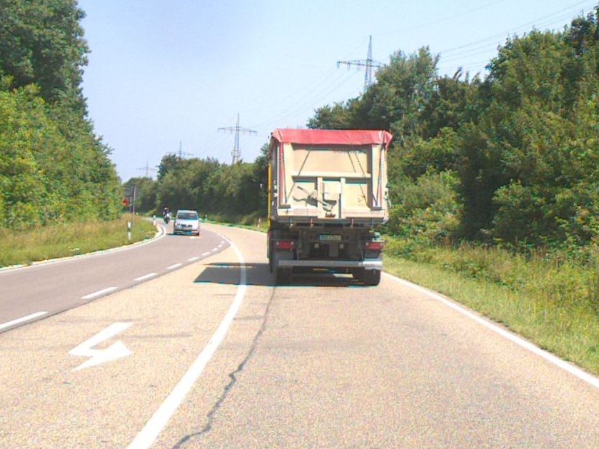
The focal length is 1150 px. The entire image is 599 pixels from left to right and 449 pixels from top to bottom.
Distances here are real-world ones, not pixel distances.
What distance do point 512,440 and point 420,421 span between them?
0.95 m

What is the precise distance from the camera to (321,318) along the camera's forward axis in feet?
58.3

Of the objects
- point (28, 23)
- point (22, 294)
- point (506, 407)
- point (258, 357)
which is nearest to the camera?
point (506, 407)

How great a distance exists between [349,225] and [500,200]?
15.4 meters

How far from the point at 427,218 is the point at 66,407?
47.2 m

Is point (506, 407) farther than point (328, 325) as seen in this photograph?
No

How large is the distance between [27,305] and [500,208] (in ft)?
81.5

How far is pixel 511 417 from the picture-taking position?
9042mm

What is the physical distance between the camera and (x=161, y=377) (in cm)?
1115

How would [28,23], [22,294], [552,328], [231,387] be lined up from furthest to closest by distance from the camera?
[28,23], [22,294], [552,328], [231,387]

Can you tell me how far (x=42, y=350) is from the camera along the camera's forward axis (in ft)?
42.9

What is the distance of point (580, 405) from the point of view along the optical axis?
31.3 ft

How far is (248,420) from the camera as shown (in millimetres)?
8874

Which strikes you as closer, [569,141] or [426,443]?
[426,443]

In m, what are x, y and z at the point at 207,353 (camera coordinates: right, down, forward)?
(-1.02, 1.38, 12.98)

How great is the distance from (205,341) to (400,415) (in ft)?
17.8

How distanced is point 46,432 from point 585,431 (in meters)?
3.90

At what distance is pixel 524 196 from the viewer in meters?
37.5

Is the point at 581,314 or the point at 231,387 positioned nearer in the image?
the point at 231,387

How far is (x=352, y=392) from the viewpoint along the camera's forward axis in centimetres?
1036

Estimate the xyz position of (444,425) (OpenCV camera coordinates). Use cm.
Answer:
(108, 143, 855)

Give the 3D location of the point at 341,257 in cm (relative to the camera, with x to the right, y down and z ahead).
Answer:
(99, 73, 2662)

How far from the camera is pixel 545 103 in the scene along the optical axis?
3852 centimetres
